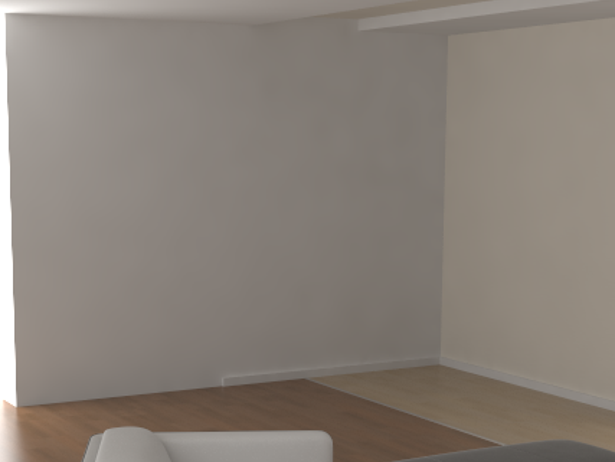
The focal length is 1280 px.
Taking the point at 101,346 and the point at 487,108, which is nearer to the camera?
the point at 101,346

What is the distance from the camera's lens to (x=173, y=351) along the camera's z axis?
347 inches

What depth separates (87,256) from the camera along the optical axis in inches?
332

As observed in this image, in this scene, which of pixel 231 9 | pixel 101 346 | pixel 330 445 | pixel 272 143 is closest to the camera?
pixel 330 445

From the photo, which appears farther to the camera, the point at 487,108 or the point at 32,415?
the point at 487,108

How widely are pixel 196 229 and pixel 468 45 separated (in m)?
2.48

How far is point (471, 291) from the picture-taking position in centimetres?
959

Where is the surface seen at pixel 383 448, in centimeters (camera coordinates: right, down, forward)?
(44, 124, 723)

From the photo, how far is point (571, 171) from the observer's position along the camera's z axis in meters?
8.62

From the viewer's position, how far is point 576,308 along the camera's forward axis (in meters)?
8.59

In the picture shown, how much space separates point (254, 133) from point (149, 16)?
1.18 m

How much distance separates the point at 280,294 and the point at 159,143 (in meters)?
1.42

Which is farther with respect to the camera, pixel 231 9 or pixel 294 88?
pixel 294 88

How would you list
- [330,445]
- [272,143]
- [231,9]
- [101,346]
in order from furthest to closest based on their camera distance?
1. [272,143]
2. [101,346]
3. [231,9]
4. [330,445]

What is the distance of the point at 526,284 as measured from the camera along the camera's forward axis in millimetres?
9041

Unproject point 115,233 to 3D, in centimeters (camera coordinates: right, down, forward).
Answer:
(-128, 2, 854)

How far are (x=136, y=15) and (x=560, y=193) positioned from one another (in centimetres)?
305

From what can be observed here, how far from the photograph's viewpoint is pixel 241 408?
828cm

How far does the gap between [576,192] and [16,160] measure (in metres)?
3.67

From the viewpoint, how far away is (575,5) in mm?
7471

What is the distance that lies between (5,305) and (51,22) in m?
1.85

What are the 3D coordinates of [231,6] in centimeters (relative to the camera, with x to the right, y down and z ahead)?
(-45, -131, 762)

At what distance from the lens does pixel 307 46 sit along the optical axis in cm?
918
